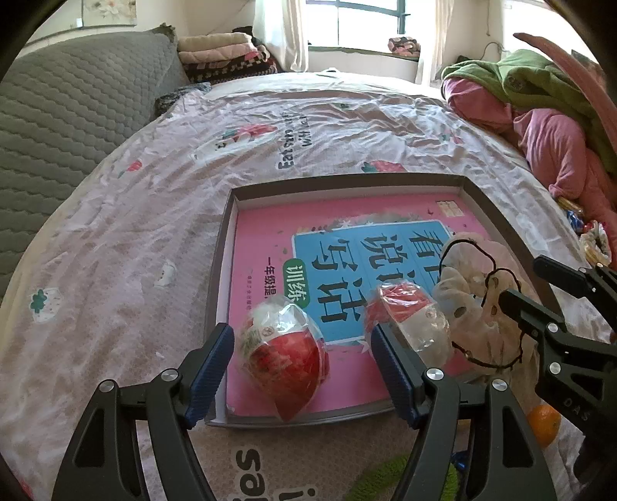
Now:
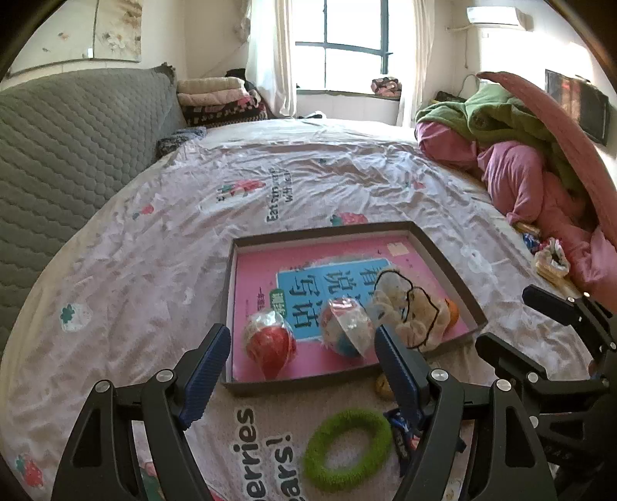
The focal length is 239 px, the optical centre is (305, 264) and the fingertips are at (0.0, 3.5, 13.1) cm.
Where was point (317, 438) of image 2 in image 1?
[355, 497]
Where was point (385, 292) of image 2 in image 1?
[461, 273]
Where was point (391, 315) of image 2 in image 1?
[474, 312]
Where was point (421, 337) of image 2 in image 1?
[513, 349]
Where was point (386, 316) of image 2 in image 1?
[468, 314]
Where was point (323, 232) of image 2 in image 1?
[355, 181]
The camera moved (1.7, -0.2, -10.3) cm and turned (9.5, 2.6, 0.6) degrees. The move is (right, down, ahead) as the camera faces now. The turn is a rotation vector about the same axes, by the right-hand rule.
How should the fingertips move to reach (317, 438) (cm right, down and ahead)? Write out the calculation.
Same point in image 1: (355, 497)
Lens distortion: too large to triangulate
Depth by eye ≈ 16.1 cm
Right of the camera ≈ 1.1 cm
Down from the camera ≈ 14.6 cm
Offset = (right, down, depth) - fingertips = (1.1, 14.6, 16.1) - (0.0, 3.5, 13.1) = (1.1, 11.1, 3.0) cm
Between the fingers? no
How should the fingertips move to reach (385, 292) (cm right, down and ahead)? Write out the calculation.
Same point in image 1: (461, 273)
Lens distortion: too large to triangulate
Depth by eye ≈ 25.9 cm
Right of the camera ≈ 9.1 cm
Down from the camera ≈ 3.2 cm
Offset = (right, down, depth) - fingertips = (9.1, 3.2, 25.9) - (0.0, 3.5, 13.1) = (9.1, -0.3, 12.8) cm
Between the fingers? no
